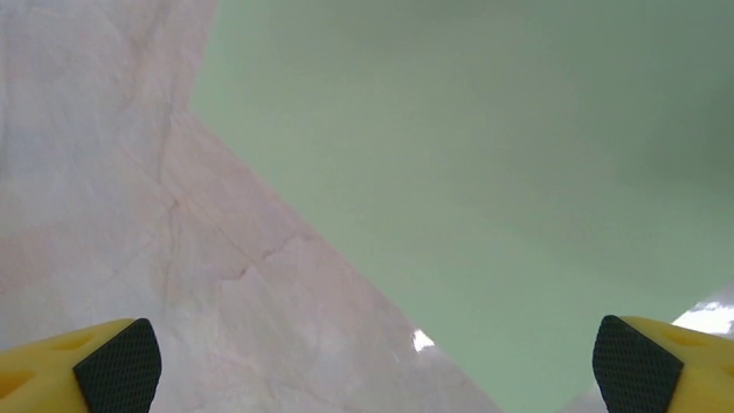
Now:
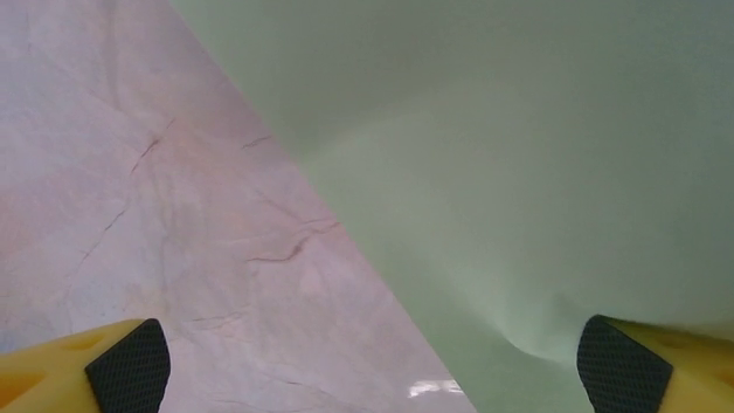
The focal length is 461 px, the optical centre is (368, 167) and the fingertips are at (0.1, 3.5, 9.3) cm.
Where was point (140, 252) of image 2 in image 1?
[153, 271]
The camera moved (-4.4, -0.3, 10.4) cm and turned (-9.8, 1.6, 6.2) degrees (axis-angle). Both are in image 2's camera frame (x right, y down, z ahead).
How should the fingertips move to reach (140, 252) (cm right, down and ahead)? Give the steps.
Same point in image 1: (153, 271)
Lens distortion: small
Corrected for the turn = (153, 271) rotated by (9.8, -1.6, -6.2) degrees = (151, 214)
Disparity in y = 214 - 252 = -38 px
Pixels from centre = 214 - 167 = 47 px
Depth = (focal length * move down - pixels from centre * move ahead) / disparity = (461 * (-0.3) - 47 * 10.4) / (-38) = (-138.3 - 488.8) / (-38) = -627.1 / (-38) = 16.5 cm
Right of the camera = (x - centre x) * depth / focal length = (140 - 368) * 16.5 / 461 = -8.2 cm
Down from the camera = (y - centre y) * depth / focal length = (252 - 167) * 16.5 / 461 = 3.0 cm
From the fingertips = (right, down, depth) - fingertips = (-8.2, 3.0, 16.5) - (0.1, 3.5, 9.3) = (-8.3, -0.5, 7.2) cm
If I closed now, would that point be between the fingertips? no
